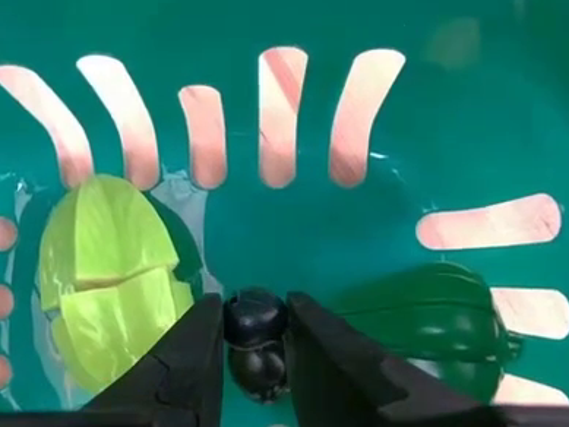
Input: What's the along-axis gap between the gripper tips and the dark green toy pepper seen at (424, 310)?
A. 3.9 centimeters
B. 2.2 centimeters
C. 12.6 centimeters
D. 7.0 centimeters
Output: B. 2.2 centimeters
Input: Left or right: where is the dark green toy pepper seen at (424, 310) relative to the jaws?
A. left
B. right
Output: B. right
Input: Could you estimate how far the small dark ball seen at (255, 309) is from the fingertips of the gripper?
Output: 0.9 centimeters
